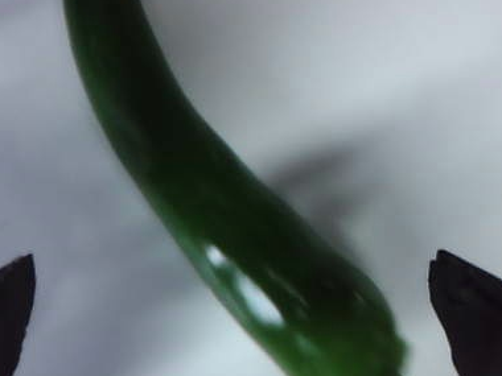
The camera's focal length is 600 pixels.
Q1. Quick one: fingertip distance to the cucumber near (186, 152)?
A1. 3.0cm

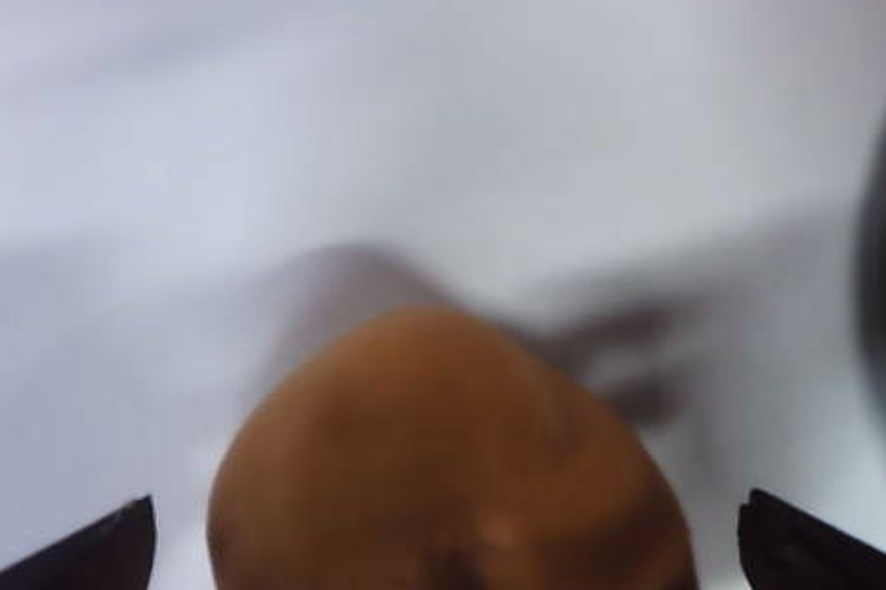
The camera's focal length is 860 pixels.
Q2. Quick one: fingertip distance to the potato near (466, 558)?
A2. 3.4cm

